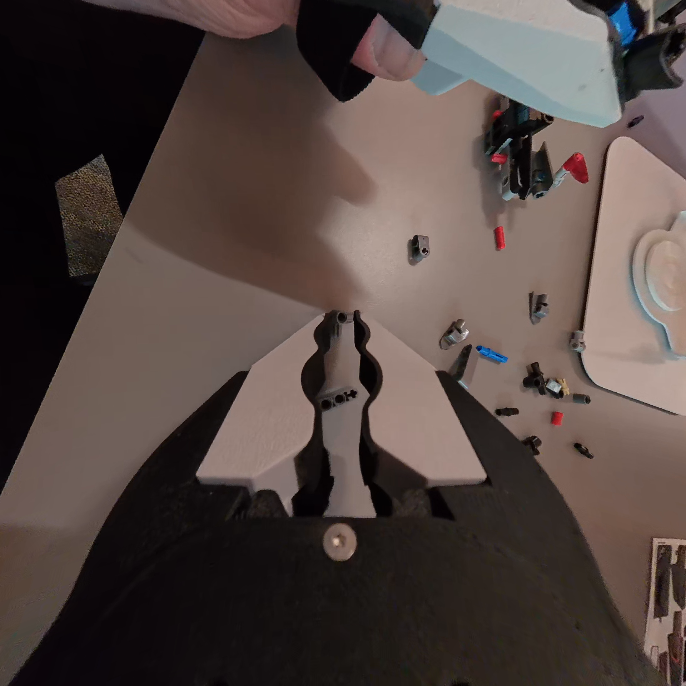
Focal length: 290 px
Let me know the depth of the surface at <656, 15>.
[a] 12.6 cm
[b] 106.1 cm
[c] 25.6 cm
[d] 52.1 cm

[c]

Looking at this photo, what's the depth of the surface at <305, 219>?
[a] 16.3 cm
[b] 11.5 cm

[a]

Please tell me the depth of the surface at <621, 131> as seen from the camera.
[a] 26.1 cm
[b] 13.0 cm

[a]

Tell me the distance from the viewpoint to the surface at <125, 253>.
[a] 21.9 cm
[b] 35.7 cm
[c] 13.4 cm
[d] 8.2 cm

[c]

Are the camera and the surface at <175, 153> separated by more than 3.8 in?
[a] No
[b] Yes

[b]

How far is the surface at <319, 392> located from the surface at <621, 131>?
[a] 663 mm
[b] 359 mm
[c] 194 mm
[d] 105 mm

[b]

